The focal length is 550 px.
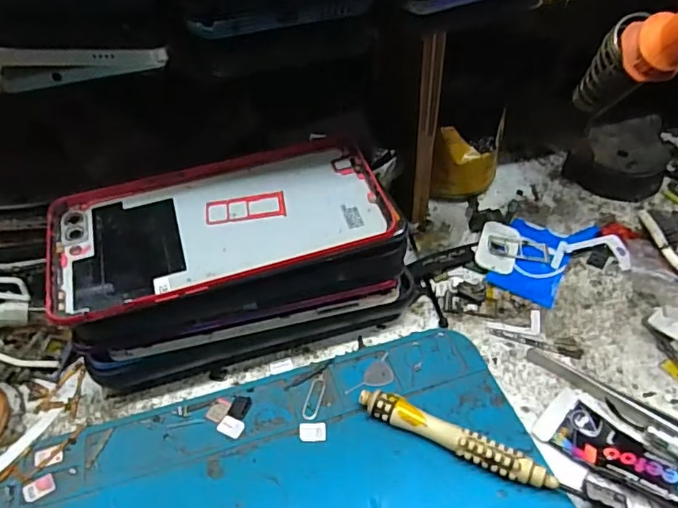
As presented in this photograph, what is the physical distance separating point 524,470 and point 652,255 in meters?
0.172

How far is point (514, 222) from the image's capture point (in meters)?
0.362

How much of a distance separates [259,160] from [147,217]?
65mm

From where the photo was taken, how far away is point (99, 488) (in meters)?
0.253

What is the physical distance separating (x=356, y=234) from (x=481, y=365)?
103 mm

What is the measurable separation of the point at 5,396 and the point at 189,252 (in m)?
0.134

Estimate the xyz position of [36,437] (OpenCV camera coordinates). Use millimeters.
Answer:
(-150, 91, 272)

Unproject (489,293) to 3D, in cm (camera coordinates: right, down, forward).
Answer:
(8.9, 2.3, 32.8)

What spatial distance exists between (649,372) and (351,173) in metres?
0.188

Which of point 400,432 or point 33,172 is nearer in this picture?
point 400,432

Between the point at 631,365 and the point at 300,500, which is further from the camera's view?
the point at 631,365

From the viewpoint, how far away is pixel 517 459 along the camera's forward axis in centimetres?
24.3

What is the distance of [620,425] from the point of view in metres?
0.265

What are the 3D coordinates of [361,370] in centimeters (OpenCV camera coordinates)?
(1.2, 6.2, 29.2)

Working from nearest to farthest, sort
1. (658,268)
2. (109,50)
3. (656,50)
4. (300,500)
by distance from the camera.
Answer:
(109,50), (300,500), (656,50), (658,268)

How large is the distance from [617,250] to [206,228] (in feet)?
0.834

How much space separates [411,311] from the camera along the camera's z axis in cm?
32.3

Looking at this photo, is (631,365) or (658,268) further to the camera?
(658,268)

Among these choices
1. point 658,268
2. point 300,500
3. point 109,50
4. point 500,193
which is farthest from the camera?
point 500,193

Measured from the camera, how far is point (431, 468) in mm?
253

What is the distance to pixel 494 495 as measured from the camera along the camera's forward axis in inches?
9.57

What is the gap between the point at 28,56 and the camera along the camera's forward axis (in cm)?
21.9

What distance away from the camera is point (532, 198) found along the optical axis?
1.285 feet
